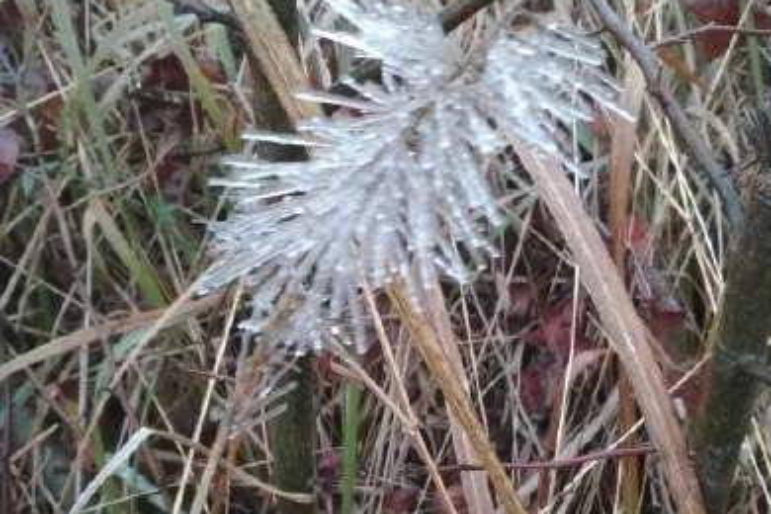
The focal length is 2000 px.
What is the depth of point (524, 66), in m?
0.391
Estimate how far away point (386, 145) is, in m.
0.385
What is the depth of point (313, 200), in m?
0.384
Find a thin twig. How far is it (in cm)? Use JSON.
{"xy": [665, 99], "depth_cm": 49.4}
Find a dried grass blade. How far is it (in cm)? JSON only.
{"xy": [657, 422], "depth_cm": 55.2}
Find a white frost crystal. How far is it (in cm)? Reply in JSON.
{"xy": [398, 167], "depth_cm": 38.2}
